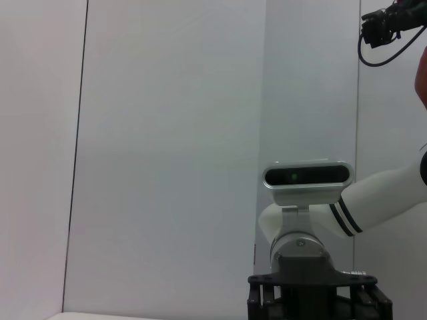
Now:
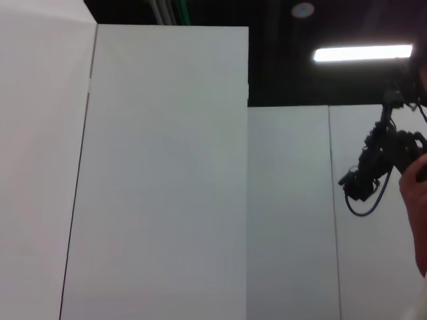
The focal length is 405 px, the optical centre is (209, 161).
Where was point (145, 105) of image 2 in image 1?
out of view
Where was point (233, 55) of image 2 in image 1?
out of view
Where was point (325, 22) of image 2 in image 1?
out of view
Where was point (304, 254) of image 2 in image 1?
[322, 137]
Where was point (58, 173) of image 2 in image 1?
[63, 20]
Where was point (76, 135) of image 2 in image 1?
out of view
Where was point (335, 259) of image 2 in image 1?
[354, 142]
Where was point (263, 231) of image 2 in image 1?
[281, 115]
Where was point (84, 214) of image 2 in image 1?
[93, 69]
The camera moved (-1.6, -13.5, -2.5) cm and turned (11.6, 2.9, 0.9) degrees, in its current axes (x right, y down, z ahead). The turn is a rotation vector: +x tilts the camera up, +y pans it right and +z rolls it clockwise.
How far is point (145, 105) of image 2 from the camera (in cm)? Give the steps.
In image 1: out of view, so can't triangulate
Depth ≈ 100.7 cm
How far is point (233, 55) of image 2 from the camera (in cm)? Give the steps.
In image 1: out of view, so can't triangulate
Depth ≈ 104.6 cm
